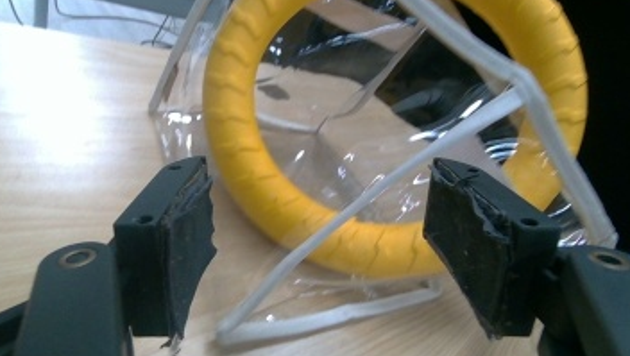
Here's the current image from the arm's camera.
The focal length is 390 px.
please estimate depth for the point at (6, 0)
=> 1.529 m.
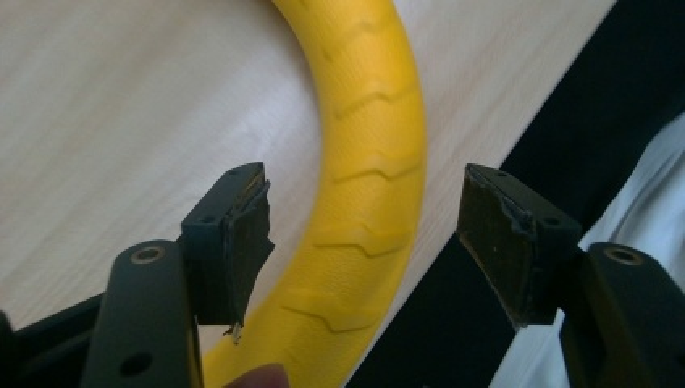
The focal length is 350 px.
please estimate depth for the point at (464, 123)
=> 0.167 m.
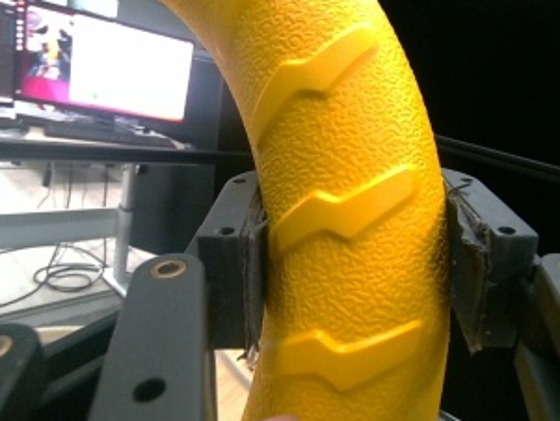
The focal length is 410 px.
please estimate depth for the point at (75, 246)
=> 2.251 m.
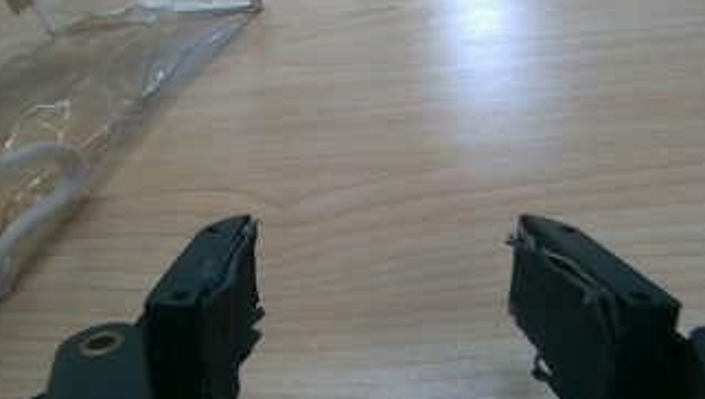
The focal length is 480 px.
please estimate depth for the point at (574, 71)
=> 0.209 m.
